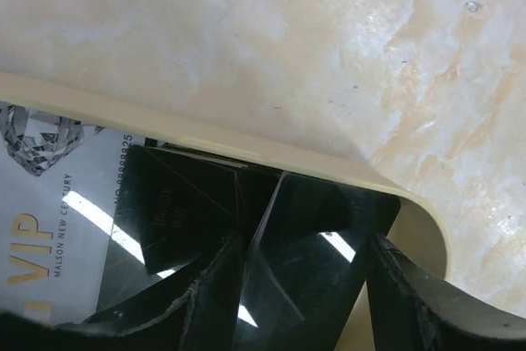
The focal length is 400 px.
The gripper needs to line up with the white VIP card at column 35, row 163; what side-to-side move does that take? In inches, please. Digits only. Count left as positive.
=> 3.4
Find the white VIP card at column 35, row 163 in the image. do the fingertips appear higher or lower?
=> lower
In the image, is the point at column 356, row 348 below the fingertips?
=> yes
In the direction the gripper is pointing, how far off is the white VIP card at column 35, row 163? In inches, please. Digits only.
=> 0.3
